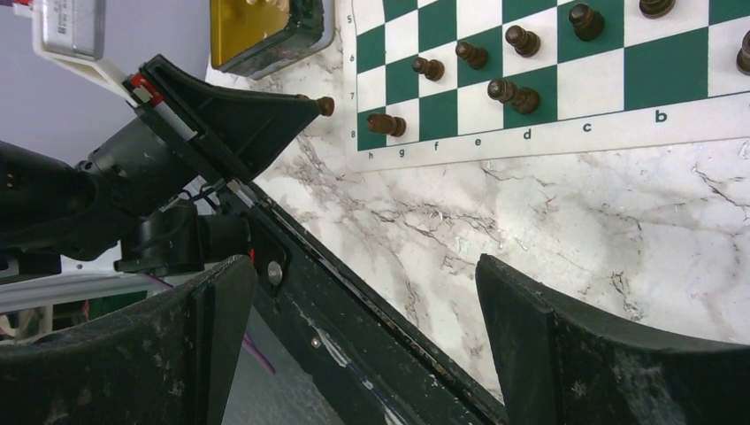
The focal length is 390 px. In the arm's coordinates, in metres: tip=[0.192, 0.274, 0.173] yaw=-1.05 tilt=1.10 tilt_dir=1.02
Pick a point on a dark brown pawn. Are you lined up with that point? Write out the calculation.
Dark brown pawn: at (470, 52)
Going straight down, the gripper lands at: (529, 245)
Offset right in the image ≈ -0.028 m
Offset up in the image ≈ 0.136 m
Image right, in the arm's axes = (cos(yaw), sin(yaw)) = (cos(-1.05), sin(-1.05)) = (0.498, -0.867)
Image up, in the arm's axes = (-sin(yaw), cos(yaw)) = (0.867, 0.498)
Move = offset right × image right + offset up × image up = -0.028 × (0.498, -0.867) + 0.136 × (0.867, 0.498) = (0.104, 0.092) m
Target = tip + move = (0.192, 0.274) + (0.104, 0.092) = (0.296, 0.366) m
Length of the move = √(0.104² + 0.092²) = 0.139 m
Lined up (within 0.02 m)? 0.139 ≥ 0.02, so no
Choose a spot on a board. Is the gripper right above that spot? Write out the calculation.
Board: at (644, 88)
Going straight down, the gripper lands at: (529, 245)
Offset right in the image ≈ 0.070 m
Offset up in the image ≈ 0.090 m
Image right, in the arm's axes = (cos(yaw), sin(yaw)) = (cos(-1.05), sin(-1.05)) = (0.498, -0.867)
Image up, in the arm's axes = (-sin(yaw), cos(yaw)) = (0.867, 0.498)
Move = offset right × image right + offset up × image up = 0.070 × (0.498, -0.867) + 0.090 × (0.867, 0.498) = (0.113, -0.016) m
Target = tip + move = (0.192, 0.274) + (0.113, -0.016) = (0.305, 0.258) m
Length of the move = √(0.113² + (-0.016)²) = 0.114 m
Lined up (within 0.02 m)? 0.114 ≥ 0.02, so no
